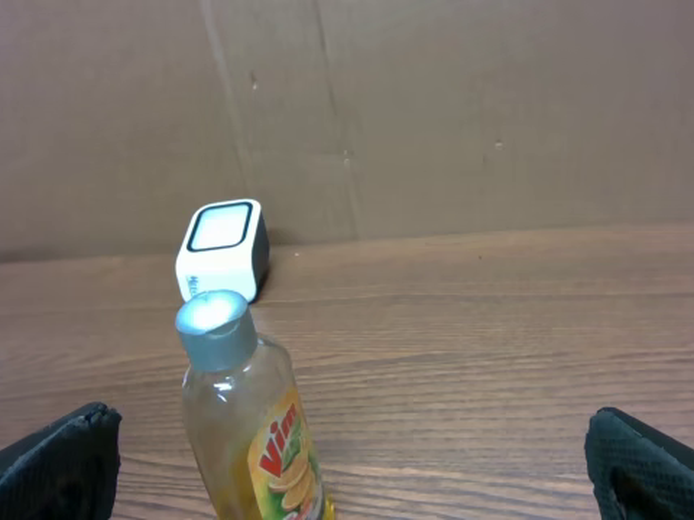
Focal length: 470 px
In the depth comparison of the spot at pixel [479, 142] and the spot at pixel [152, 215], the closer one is the spot at pixel [479, 142].
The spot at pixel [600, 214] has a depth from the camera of 571 mm.
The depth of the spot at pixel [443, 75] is 538 mm.
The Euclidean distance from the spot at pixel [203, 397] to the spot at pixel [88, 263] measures 650 mm.
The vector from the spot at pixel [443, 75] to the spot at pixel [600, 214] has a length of 260 mm.
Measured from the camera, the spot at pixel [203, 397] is 214 mm away.
